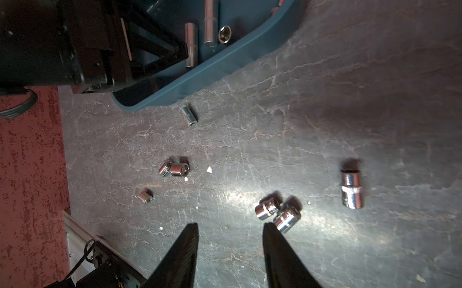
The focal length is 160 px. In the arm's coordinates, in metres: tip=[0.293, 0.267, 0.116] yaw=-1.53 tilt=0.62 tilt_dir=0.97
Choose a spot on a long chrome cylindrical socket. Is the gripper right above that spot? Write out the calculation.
Long chrome cylindrical socket: at (352, 188)
Spot straight below the gripper: (275, 179)
Gap right in the picture ≈ 0.069 m
Gap up in the picture ≈ 0.008 m, after correcting for the viewing angle (in raw pixels, the point is below the landing spot)
Picture right, in the arm's axes = (cos(yaw), sin(yaw)) = (cos(-1.53), sin(-1.53)) = (0.041, -0.999)
Picture up, in the arm's axes = (-sin(yaw), cos(yaw)) = (0.999, 0.041)
Move = gap right × picture right + gap up × picture up = 0.069 × (0.041, -0.999) + 0.008 × (0.999, 0.041) = (0.011, -0.069) m
Target = tip + move = (0.293, 0.267) + (0.011, -0.069) = (0.304, 0.198) m
Length of the move = √(0.011² + (-0.069)²) = 0.070 m
Lined up (within 0.02 m)? 0.070 ≥ 0.02, so no
